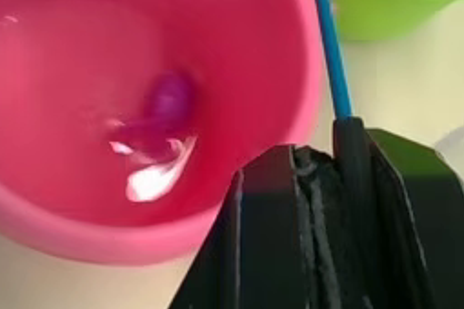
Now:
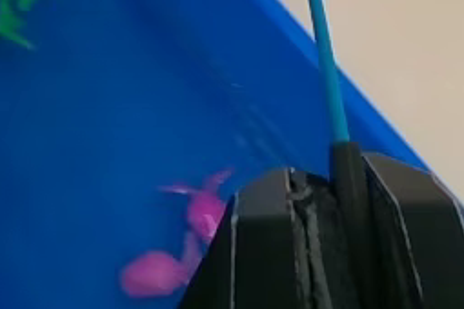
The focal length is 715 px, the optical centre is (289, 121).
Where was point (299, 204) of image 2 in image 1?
on the gripper
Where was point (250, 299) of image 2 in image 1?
on the gripper
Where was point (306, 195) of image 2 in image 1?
on the gripper
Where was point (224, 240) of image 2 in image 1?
on the gripper
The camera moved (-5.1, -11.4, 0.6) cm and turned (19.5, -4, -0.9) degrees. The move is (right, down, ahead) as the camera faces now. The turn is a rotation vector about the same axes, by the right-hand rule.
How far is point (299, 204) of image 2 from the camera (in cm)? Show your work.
Same point in image 1: it moves with the camera, so can't triangulate
Estimated depth ≈ 7.7 cm
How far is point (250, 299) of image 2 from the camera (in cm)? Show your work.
Same point in image 1: it moves with the camera, so can't triangulate
Estimated depth ≈ 6.3 cm
